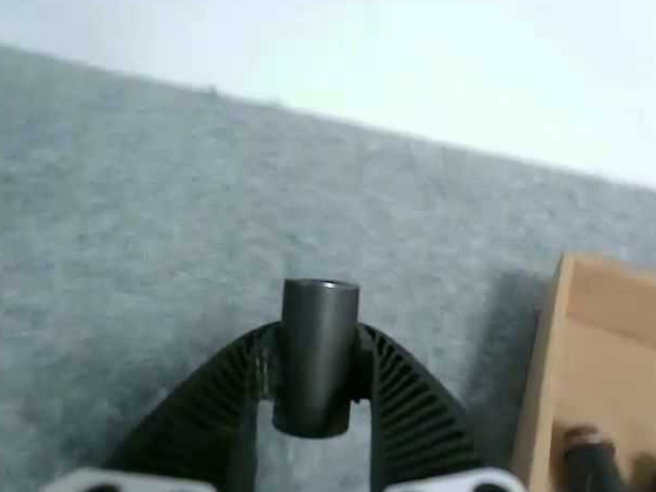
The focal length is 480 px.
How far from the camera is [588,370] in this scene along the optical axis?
23.5 centimetres

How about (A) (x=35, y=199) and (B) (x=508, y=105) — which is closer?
(A) (x=35, y=199)

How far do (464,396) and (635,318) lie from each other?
101 millimetres

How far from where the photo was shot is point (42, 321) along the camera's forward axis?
238 mm

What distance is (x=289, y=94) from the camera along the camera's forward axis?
417mm

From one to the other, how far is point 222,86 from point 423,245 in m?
0.246

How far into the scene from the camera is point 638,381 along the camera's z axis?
23.2 cm

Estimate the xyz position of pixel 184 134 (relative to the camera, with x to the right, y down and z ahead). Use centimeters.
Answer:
(-11.1, -8.7, 37.9)

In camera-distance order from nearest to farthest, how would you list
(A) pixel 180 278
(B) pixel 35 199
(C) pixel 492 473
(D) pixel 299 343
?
(C) pixel 492 473 → (D) pixel 299 343 → (A) pixel 180 278 → (B) pixel 35 199

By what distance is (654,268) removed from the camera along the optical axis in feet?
0.987

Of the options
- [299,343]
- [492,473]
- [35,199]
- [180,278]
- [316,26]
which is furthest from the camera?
[316,26]

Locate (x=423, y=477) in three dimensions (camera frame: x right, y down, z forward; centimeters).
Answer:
(1.5, 3.7, 7.8)

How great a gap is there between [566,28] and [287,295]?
314 mm

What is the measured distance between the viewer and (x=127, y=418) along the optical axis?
0.670 feet

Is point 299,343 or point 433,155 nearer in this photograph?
point 299,343

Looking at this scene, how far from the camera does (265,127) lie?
397 mm

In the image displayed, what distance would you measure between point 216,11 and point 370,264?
0.834ft

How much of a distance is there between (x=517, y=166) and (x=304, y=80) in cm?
18.8

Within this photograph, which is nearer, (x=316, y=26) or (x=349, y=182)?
(x=349, y=182)

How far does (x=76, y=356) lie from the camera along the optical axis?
22.5 centimetres

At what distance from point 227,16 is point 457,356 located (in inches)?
12.56

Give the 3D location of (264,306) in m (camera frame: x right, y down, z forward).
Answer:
(-0.033, 0.032, 0.254)

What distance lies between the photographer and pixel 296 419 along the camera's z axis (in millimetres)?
114
